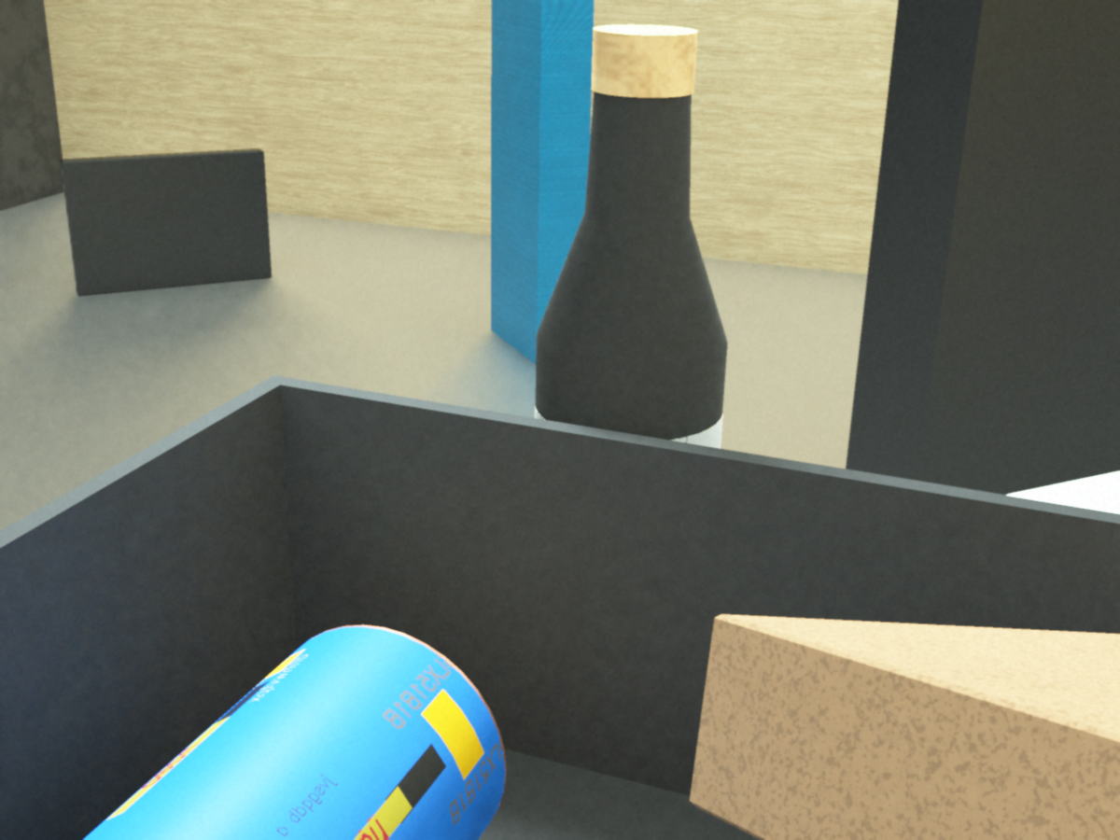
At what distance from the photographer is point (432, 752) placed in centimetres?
29.6

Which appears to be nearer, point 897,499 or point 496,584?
point 897,499

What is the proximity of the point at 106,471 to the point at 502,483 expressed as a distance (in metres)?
0.115

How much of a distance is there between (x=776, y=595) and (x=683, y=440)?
5.4cm

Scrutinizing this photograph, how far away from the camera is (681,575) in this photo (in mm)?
386

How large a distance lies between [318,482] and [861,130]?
3321 millimetres

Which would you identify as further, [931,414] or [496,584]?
[931,414]

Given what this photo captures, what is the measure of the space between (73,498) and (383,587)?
12.0 cm

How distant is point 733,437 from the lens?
252.1 cm

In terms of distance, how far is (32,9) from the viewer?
4.143 m

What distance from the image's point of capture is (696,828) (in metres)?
0.398

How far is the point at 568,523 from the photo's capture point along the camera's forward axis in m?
0.394

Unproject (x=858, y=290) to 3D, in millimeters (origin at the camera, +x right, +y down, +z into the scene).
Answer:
(799, -346, 3494)

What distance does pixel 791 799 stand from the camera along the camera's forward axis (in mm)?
209

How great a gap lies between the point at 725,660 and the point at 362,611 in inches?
9.06

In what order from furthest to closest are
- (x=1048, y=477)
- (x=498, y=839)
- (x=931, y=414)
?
(x=1048, y=477) → (x=931, y=414) → (x=498, y=839)

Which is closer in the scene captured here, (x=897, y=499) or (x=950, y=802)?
(x=950, y=802)

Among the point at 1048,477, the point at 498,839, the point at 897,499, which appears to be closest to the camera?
the point at 897,499

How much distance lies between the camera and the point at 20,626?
0.320 m

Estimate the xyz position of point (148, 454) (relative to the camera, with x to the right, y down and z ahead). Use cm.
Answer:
(-11.4, 0.9, 36.2)

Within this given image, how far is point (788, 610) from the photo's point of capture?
1.238ft

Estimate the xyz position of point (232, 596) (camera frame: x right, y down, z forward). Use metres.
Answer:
(-0.102, 0.055, 0.408)

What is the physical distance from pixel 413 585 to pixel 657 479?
9.6cm
